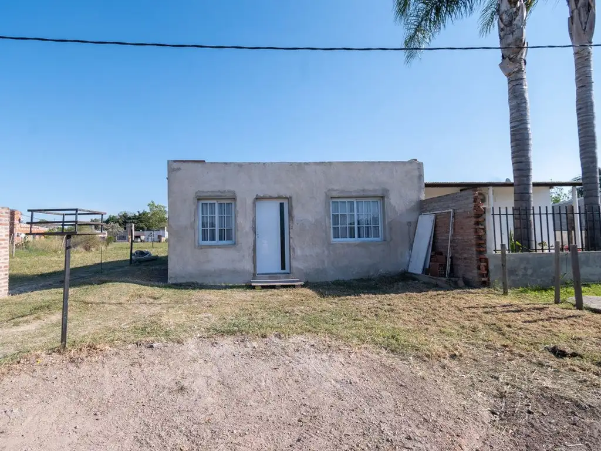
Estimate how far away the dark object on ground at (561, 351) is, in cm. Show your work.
Opposite edges: (547, 346), (580, 357)
Physical size ≈ 38.8 cm
Apparent size = √((580 - 547)² + (357 - 346)²) = 35 px
Focal length ≈ 350 px
Depth = focal length × physical size / apparent size = 350 × 38.8 / 35 = 388.0 cm
